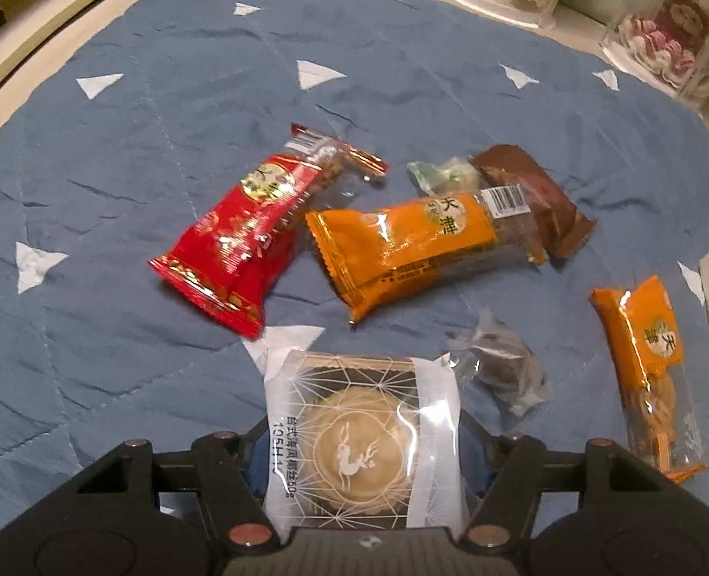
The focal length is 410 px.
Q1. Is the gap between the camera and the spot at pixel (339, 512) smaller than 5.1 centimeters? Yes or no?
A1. no

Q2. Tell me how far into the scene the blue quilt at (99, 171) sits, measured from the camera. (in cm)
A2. 21.2

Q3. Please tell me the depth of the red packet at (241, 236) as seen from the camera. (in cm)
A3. 18.0

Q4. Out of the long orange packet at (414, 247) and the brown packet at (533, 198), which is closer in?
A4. long orange packet

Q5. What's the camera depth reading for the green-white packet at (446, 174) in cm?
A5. 23.7

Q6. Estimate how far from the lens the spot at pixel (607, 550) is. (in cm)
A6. 4.5

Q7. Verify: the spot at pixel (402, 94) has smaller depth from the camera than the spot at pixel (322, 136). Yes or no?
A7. no

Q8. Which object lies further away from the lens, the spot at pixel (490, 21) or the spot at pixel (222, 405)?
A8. spot at pixel (490, 21)

